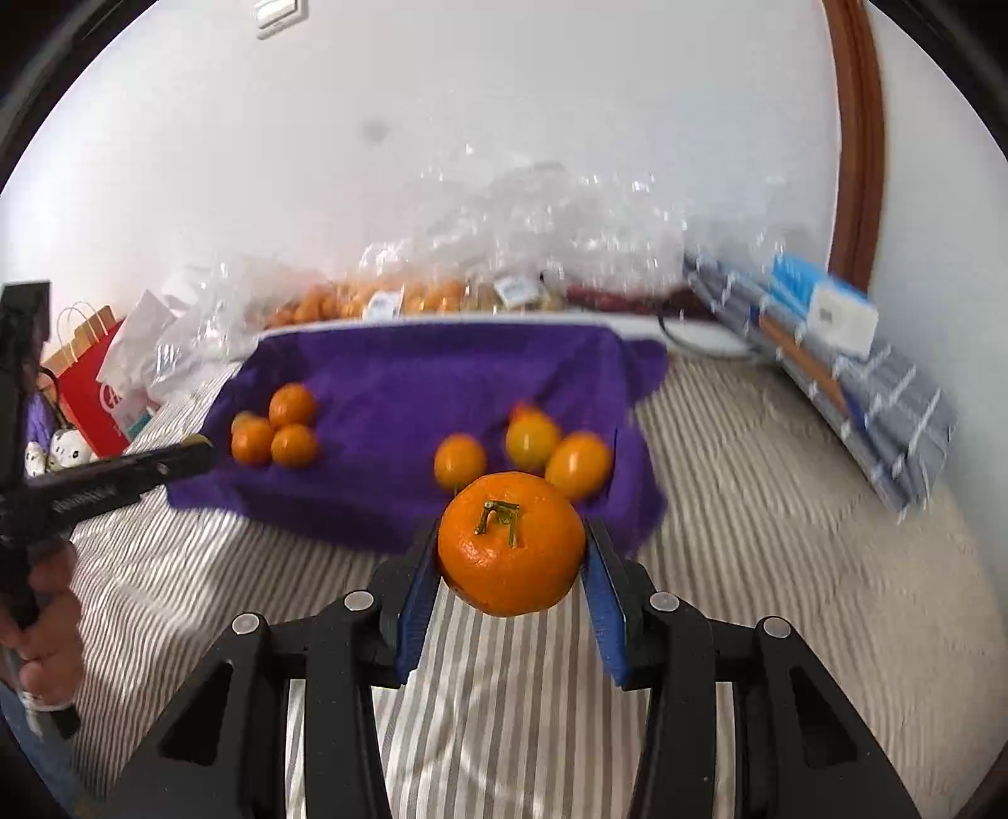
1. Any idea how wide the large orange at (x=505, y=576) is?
3.9 cm
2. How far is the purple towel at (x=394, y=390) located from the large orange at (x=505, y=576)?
25.8 cm
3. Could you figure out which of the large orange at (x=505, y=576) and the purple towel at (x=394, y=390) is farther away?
the purple towel
